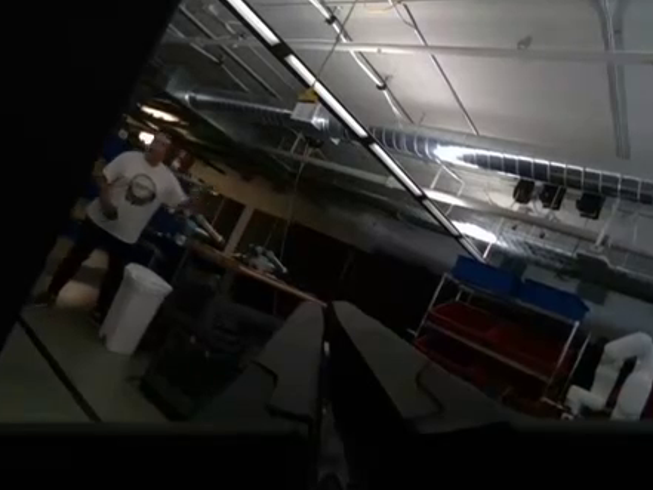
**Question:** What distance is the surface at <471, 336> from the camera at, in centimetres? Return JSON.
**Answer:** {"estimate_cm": 398.0}

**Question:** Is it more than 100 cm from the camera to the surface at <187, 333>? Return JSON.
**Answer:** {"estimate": true}

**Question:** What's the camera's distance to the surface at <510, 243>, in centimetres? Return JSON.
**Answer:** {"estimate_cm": 444.3}

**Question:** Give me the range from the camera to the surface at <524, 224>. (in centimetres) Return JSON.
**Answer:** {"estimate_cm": 447.4}

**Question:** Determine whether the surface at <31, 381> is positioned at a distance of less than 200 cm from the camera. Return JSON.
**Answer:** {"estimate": false}

